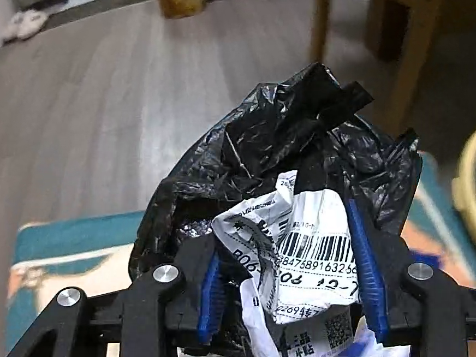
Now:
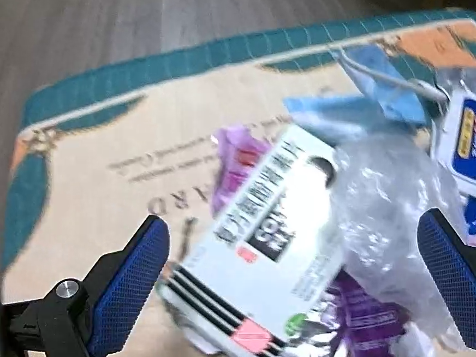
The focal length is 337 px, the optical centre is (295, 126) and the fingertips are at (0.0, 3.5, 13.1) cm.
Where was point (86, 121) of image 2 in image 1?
[68, 268]
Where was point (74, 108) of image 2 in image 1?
[58, 254]
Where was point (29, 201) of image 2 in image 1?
[24, 325]
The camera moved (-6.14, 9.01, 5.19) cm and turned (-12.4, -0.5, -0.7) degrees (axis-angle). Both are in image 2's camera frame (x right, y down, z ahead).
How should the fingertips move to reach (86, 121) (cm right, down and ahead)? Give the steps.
Match in image 1: (68, 268)
Lens distortion: too large to triangulate
Depth by eye ≈ 25.3 cm
Right of the camera ≈ -18.2 cm
Down from the camera ≈ -0.4 cm
Offset = (right, down, depth) - fingertips = (-18.2, -0.4, 25.3) - (0.0, 3.5, 13.1) = (-18.2, -3.9, 12.2) cm
Is that point where the fingertips would close? no
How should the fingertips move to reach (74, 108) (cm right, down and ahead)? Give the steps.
Match in image 1: (58, 254)
Lens distortion: too large to triangulate
Depth by eye ≈ 26.0 cm
Right of the camera ≈ -20.3 cm
Down from the camera ≈ -1.7 cm
Offset = (right, down, depth) - fingertips = (-20.3, -1.7, 26.0) - (0.0, 3.5, 13.1) = (-20.3, -5.2, 12.9) cm
Is that point where the fingertips would close? no
